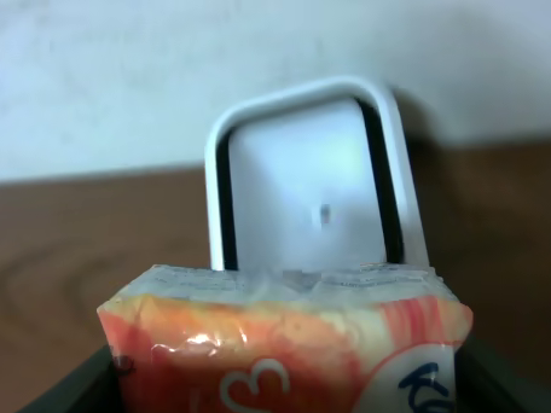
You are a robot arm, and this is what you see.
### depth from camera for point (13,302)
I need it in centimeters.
29.2 cm

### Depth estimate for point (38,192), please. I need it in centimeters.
35.4 cm

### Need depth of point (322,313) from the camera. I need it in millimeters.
68 mm

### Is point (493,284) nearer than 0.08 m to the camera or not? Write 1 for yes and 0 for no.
0

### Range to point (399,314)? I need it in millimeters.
67 mm

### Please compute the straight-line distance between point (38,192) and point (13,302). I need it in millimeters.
106 mm

